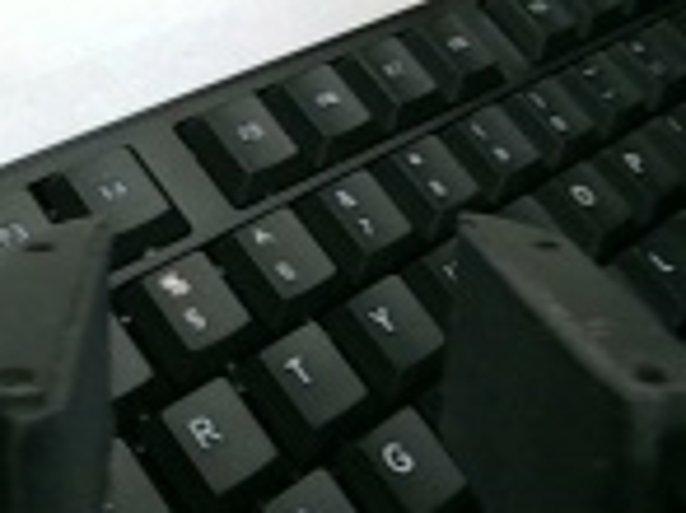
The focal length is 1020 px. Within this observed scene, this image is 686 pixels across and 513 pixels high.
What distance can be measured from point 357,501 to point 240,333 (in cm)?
3.0

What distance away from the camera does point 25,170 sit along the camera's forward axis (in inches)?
6.13

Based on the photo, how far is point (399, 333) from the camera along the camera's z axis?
166mm

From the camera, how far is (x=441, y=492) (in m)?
0.15

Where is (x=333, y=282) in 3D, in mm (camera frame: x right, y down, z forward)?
(-2, 4, 168)

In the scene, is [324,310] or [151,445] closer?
[151,445]

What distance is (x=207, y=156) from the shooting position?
6.82 inches

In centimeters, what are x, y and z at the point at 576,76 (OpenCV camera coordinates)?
(4.8, -3.8, 22.1)

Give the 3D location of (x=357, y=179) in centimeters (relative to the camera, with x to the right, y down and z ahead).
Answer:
(0.2, -1.4, 18.0)

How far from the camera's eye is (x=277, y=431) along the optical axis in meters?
0.15

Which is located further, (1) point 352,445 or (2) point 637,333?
(1) point 352,445

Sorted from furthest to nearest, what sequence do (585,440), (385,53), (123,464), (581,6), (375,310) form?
(581,6), (385,53), (375,310), (123,464), (585,440)

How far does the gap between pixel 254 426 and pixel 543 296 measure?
72 mm

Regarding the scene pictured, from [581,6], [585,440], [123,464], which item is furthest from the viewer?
[581,6]

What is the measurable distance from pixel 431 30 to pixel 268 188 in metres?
0.06

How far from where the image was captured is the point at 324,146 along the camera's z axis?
0.18 meters

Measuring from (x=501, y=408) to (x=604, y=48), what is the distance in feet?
0.53

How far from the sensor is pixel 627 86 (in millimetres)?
225

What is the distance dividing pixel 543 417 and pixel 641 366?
0.036ft

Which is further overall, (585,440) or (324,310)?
(324,310)

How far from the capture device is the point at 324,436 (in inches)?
6.02

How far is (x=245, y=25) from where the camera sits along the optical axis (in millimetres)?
224
